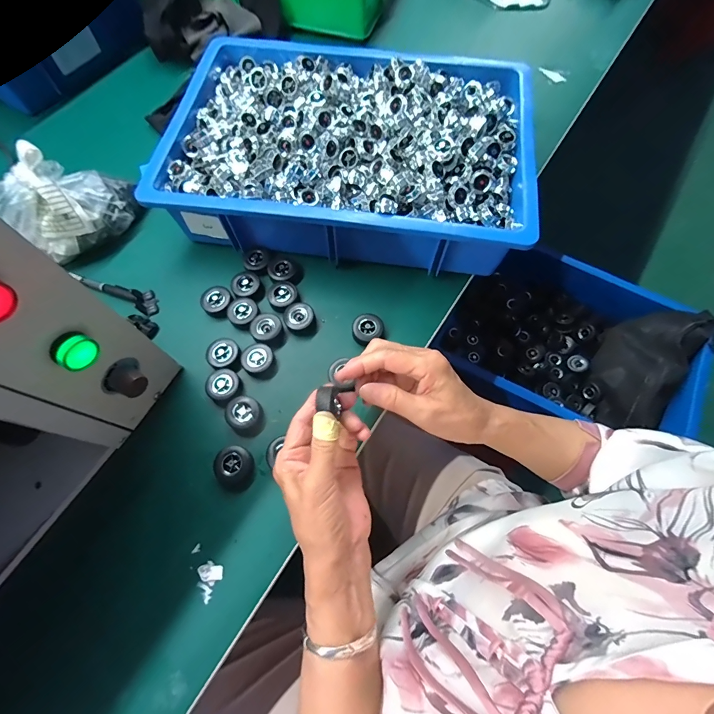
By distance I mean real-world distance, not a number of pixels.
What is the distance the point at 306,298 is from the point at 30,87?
21.98 inches

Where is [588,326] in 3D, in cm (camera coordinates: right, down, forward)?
(44.7, -5.8, 70.0)

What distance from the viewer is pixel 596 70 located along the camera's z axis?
612 mm

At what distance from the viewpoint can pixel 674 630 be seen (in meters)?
0.185

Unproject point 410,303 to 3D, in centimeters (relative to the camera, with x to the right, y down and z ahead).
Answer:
(6.7, -6.7, 45.6)

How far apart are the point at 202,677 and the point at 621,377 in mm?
723

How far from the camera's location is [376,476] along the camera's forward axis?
57.6 cm

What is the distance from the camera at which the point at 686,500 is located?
0.252 m

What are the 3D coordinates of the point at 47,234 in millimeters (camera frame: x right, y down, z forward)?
(-377, -149, 442)

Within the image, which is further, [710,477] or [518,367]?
[518,367]

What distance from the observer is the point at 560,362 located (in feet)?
2.314

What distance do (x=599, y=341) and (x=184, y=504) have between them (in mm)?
735

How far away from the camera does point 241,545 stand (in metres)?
0.359

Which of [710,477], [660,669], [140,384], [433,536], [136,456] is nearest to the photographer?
[660,669]

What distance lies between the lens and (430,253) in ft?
1.394

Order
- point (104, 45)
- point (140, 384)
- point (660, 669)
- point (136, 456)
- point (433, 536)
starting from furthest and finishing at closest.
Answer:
point (104, 45) > point (433, 536) > point (136, 456) > point (140, 384) > point (660, 669)

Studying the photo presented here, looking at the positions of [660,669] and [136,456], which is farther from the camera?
[136,456]

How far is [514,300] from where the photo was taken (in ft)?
2.356

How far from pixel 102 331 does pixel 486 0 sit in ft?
2.904

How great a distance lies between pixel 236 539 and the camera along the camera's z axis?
0.361 metres

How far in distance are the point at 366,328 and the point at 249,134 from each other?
10.88 inches

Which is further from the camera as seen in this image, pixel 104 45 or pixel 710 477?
pixel 104 45

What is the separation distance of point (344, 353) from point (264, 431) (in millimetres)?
127
